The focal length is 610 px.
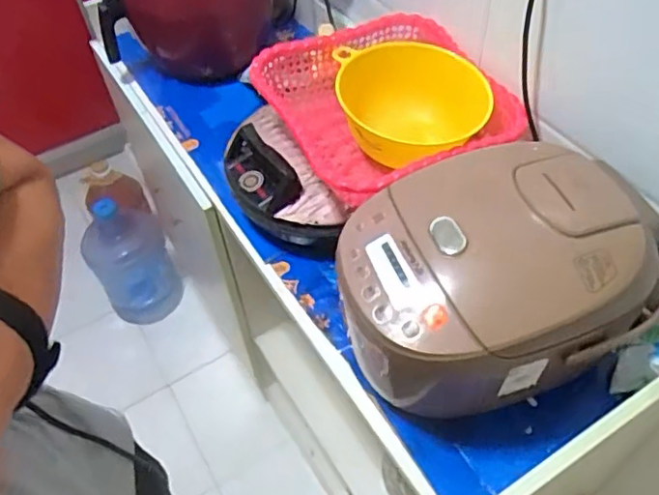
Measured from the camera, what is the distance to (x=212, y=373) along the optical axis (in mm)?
1593

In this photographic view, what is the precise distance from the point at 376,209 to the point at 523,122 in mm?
273

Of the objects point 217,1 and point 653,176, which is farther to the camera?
point 217,1

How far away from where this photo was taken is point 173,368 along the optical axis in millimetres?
1628

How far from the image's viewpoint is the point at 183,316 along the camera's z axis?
170.8cm

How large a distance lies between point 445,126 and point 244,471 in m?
0.970

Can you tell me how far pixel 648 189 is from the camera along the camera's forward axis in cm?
78.7

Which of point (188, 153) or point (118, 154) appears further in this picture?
point (118, 154)

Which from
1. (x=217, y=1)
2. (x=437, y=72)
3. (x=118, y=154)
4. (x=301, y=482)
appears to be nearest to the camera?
(x=437, y=72)

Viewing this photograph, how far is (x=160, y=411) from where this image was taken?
5.128 feet

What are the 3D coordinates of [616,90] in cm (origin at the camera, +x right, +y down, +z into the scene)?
(36.7, -20.0, 77.8)

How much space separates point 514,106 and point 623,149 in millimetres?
153

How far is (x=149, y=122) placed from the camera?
1104 millimetres

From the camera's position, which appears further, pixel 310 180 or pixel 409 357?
pixel 310 180

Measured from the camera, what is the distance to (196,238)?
5.834 ft

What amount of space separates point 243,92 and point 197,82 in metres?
0.108

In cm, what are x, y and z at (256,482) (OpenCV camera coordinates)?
(-17.2, 55.6, 144.1)

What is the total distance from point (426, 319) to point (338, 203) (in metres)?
0.282

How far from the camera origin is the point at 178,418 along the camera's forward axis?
154.5cm

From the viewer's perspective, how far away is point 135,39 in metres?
1.194

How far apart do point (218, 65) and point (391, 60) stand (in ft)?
1.384

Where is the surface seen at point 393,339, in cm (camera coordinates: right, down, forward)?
(6.5, 9.4, 61.9)

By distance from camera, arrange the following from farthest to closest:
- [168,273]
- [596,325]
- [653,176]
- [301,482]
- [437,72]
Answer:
[168,273]
[301,482]
[437,72]
[653,176]
[596,325]
